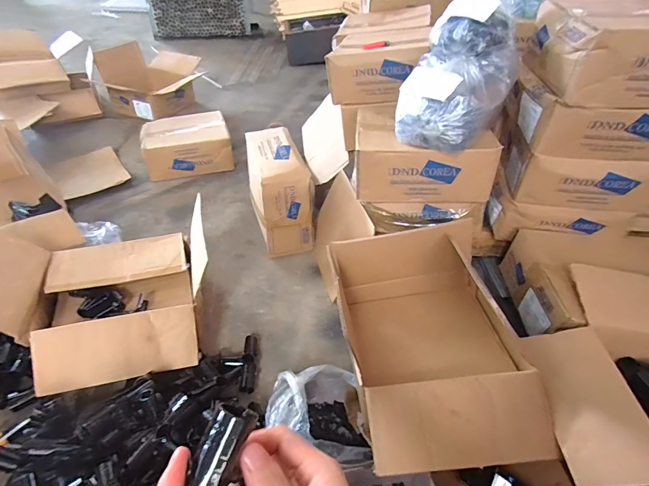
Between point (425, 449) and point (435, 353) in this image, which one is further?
point (435, 353)

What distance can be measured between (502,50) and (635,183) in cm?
41.5

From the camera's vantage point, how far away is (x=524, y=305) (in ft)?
2.86

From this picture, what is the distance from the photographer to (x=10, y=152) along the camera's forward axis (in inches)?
43.17

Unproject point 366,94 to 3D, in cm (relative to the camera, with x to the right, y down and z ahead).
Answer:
(12.0, -42.2, 105.5)

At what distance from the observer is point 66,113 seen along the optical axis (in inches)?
67.38

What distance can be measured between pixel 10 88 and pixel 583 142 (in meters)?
2.08

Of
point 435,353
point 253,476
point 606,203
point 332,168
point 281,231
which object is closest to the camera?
point 253,476

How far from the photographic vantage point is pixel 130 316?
79.5 centimetres

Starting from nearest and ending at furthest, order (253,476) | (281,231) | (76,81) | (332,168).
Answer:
(253,476) → (281,231) → (332,168) → (76,81)

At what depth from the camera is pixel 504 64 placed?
79.0 cm

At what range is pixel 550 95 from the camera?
764 mm

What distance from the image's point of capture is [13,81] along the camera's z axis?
1569 millimetres

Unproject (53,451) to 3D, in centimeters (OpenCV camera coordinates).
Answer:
(-46.1, 35.4, 63.2)

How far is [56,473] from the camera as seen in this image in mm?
616

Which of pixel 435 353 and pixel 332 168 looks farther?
pixel 332 168

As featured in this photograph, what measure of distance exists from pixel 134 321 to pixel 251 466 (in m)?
0.66

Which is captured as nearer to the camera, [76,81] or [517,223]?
[517,223]

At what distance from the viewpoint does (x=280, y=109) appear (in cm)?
200.5

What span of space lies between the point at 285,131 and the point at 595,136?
2.652ft

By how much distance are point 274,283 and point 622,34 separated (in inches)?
37.09

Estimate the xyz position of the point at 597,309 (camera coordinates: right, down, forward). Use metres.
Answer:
(0.616, 0.149, 0.838)

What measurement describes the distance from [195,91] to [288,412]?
1944mm
